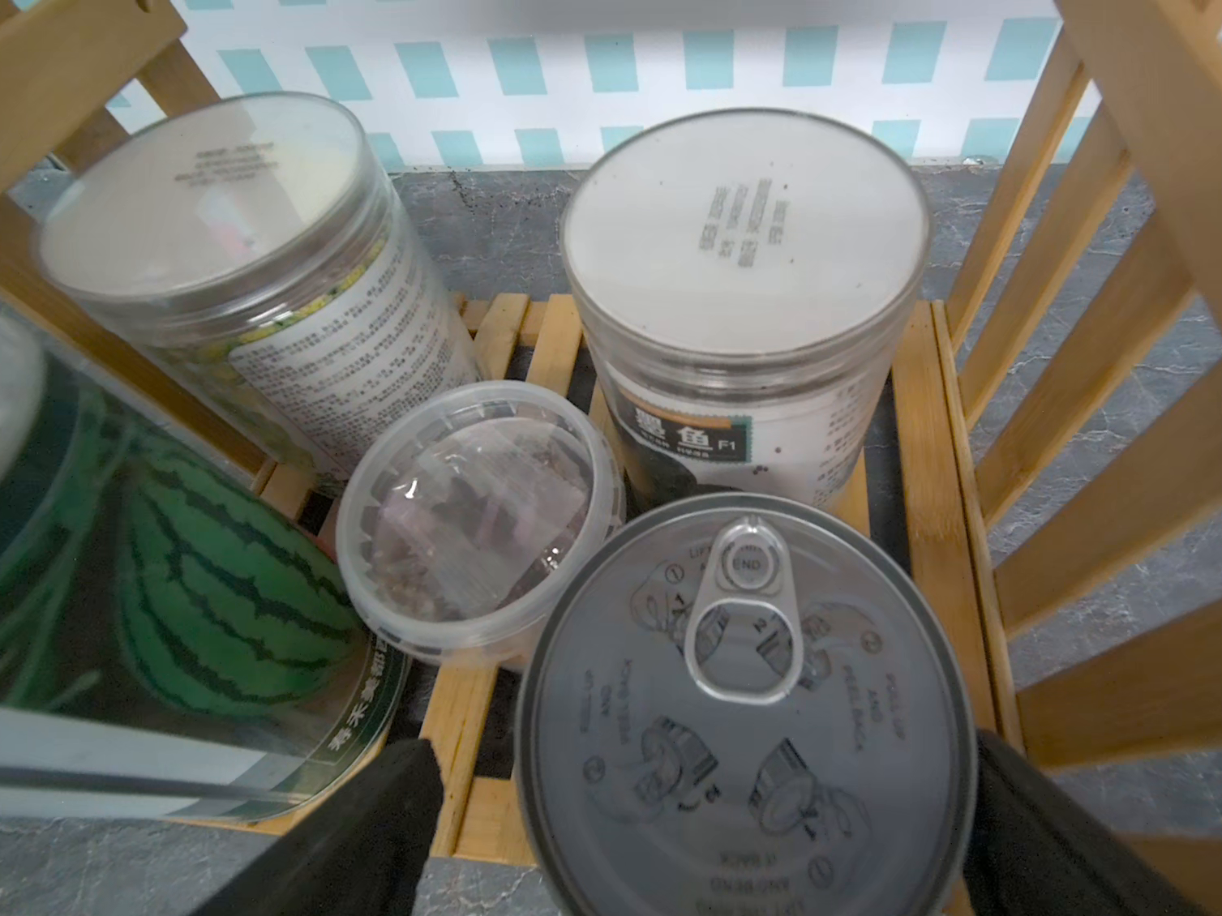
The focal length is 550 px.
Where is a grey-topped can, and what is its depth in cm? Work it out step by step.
Location: (746, 716)
Opposite edges: (516, 733), (974, 733)
Size in pixels = 974 - 516 = 458 px
Physical size ~ 7.6 cm
Depth = focal length * physical size / size in pixels = 550 * 7.6 / 458 = 9.1 cm
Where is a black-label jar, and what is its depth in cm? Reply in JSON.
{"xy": [746, 219], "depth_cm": 12.9}
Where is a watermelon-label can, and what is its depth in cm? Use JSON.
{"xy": [134, 574], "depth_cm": 9.7}
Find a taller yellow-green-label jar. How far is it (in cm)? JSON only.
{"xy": [212, 203], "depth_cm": 14.7}
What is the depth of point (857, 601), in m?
0.101
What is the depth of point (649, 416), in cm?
13.4
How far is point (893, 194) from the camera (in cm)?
12.9
